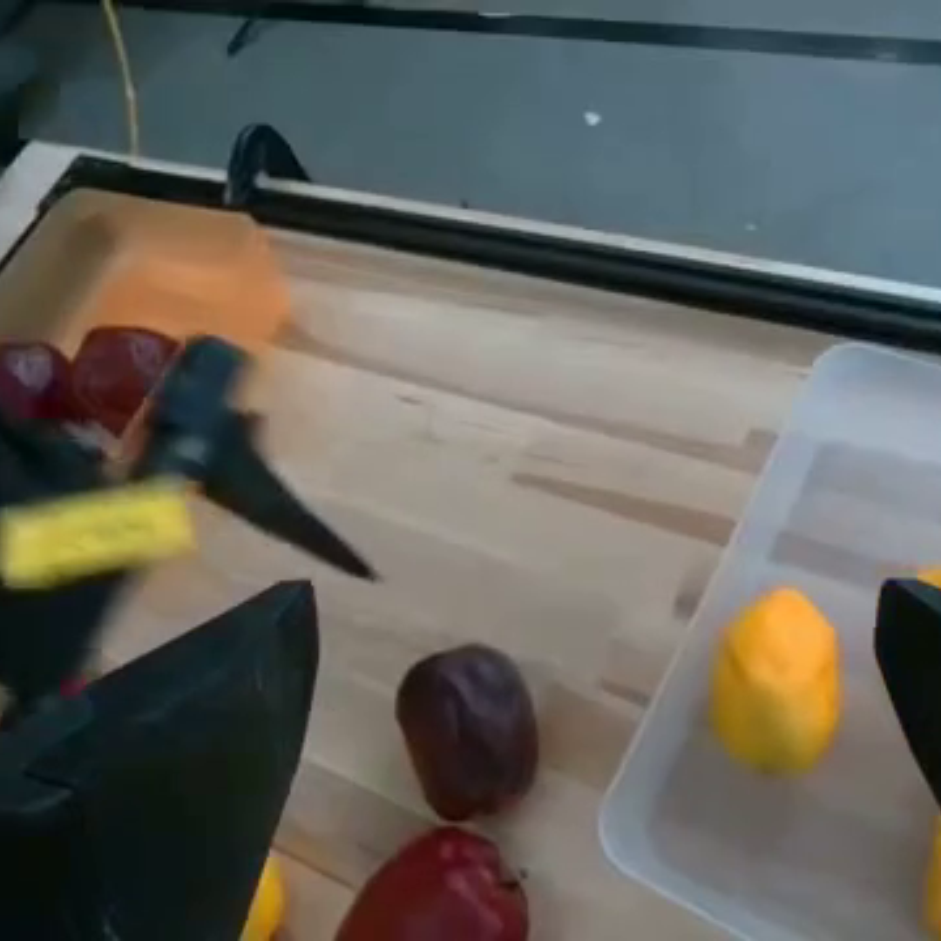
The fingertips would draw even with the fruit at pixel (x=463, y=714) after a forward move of 21.3 centimeters.
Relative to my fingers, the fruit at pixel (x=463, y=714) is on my left.
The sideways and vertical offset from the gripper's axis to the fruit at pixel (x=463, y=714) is 4.2 centimeters to the left and 17.3 centimeters down.
